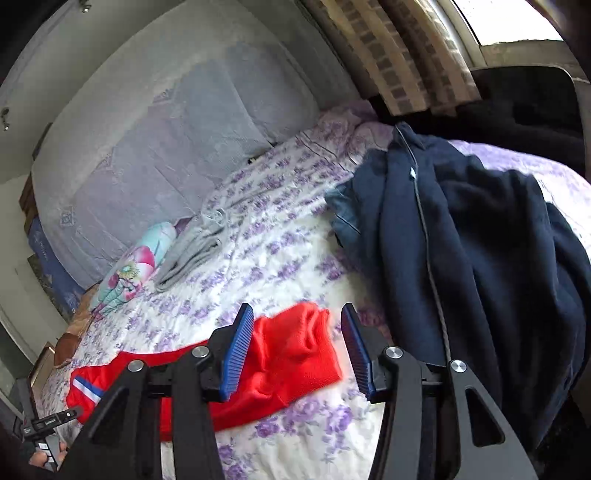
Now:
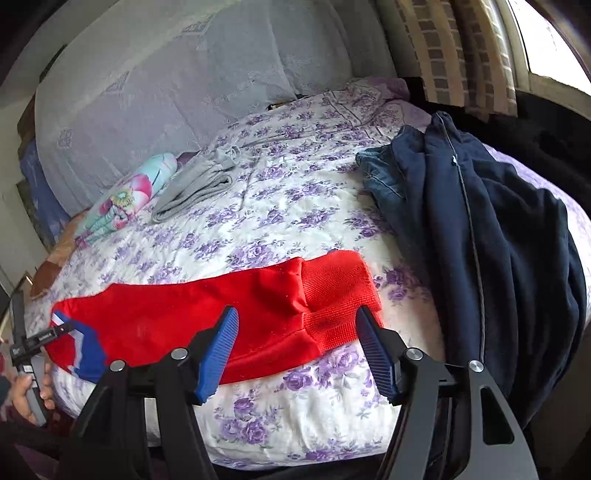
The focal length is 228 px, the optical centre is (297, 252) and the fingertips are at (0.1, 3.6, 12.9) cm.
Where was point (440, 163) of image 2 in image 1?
[397, 181]
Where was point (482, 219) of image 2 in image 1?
[437, 234]
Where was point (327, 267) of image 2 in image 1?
[293, 320]
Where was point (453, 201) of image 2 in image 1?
[407, 222]
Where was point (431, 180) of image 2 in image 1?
[385, 205]
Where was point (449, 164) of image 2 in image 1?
[407, 180]
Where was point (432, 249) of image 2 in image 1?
[386, 283]
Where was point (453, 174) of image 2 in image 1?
[409, 189]
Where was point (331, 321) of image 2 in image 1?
[295, 372]
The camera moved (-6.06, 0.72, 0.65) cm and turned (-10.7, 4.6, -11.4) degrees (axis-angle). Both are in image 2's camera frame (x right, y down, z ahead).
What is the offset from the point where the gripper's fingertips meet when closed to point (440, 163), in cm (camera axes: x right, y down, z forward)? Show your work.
Match in image 1: (397, 181)
Lens distortion: too large to triangulate
Depth by eye ≈ 22.0 cm
Right of the camera ≈ 17.3 cm
Down from the camera ≈ -10.7 cm
Offset = (right, down, depth) − fingertips = (17.3, -10.7, 22.0) − (0.1, 3.6, 12.9) = (17.2, -14.3, 9.1) cm
Between the fingers? no
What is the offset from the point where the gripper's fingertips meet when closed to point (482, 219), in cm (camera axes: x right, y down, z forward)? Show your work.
Match in image 1: (437, 234)
Lens distortion: too large to triangulate
Depth by eye ≈ 14.4 cm
Right of the camera ≈ 15.6 cm
Down from the camera ≈ -2.7 cm
Offset = (right, down, depth) − fingertips = (15.6, -2.7, 14.4) − (0.1, 3.6, 12.9) = (15.5, -6.3, 1.5) cm
Between the fingers? no
